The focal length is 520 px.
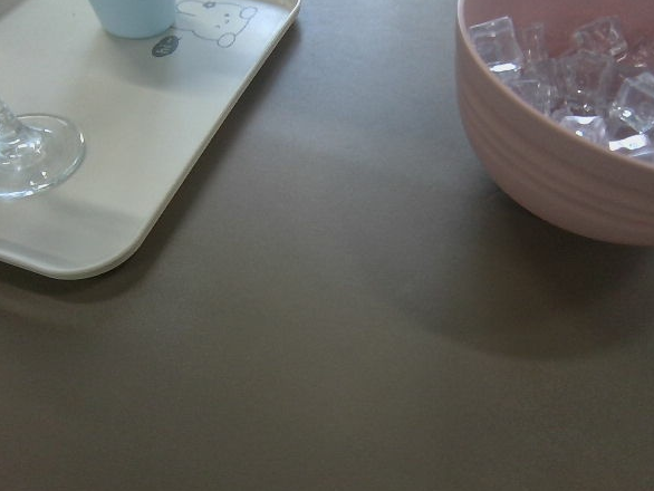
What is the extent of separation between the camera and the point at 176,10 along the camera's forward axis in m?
0.422

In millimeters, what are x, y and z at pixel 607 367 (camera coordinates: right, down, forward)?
(140, 61, 256)

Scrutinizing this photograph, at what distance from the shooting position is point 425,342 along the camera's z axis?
10.27 inches

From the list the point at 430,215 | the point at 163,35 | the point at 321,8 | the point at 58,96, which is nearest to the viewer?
the point at 430,215

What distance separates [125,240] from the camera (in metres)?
0.286

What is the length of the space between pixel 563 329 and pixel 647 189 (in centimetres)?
9.2

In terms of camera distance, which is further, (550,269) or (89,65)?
(89,65)

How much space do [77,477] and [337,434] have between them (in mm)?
110

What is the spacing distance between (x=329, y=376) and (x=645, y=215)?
15.6 cm

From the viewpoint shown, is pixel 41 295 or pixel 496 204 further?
pixel 496 204

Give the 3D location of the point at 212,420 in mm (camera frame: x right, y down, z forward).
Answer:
(-51, 78, 233)

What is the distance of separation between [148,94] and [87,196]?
0.095m

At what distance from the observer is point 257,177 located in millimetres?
323

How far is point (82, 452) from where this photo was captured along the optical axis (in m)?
0.223

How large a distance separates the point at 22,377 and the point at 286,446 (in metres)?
0.126

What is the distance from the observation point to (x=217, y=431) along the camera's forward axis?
9.08 inches

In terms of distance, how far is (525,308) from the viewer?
0.903 feet

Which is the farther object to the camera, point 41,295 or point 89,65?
point 89,65

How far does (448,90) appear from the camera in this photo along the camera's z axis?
384mm

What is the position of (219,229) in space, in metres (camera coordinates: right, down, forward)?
(-0.062, -0.009, 0.298)

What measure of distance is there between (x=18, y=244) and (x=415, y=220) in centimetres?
22.1

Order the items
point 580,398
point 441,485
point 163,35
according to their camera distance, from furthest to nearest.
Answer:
point 163,35 → point 580,398 → point 441,485

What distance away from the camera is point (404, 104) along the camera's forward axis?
0.372 m
